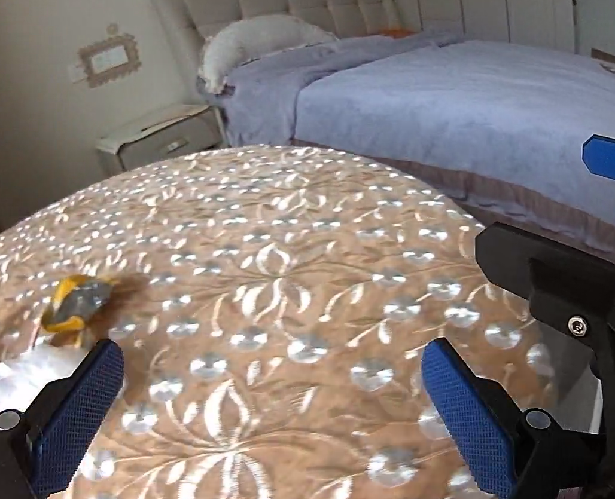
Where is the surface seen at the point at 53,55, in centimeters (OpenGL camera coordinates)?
(-104.3, 82.1, -111.4)

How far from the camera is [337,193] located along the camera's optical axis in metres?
0.402

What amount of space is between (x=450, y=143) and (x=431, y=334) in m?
0.737

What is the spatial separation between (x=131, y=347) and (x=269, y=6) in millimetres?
1964

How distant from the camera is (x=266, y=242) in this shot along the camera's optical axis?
343mm

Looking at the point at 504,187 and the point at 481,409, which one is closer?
the point at 481,409

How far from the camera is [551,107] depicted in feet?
2.334

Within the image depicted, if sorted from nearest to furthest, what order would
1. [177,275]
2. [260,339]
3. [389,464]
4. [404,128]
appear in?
[389,464] < [260,339] < [177,275] < [404,128]

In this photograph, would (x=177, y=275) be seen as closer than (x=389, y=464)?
No

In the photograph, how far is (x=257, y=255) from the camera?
33.0 centimetres

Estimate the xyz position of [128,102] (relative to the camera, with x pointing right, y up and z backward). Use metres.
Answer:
(-0.805, 0.676, -1.443)

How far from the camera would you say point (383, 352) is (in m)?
0.226

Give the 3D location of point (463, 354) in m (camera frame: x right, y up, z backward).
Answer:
(0.099, -0.066, -0.211)

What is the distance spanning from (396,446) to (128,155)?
52.45 inches

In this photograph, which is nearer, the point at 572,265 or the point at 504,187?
the point at 572,265

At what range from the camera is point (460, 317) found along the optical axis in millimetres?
237

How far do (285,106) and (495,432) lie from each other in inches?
48.28

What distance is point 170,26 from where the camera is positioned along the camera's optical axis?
1.361 meters

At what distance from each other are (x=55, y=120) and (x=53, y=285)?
4.335ft

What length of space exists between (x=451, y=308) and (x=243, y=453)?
6.57 inches

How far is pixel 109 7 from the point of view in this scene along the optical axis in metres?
1.196

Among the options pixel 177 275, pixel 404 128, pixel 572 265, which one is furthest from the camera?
pixel 404 128

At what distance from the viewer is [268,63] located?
1352 mm
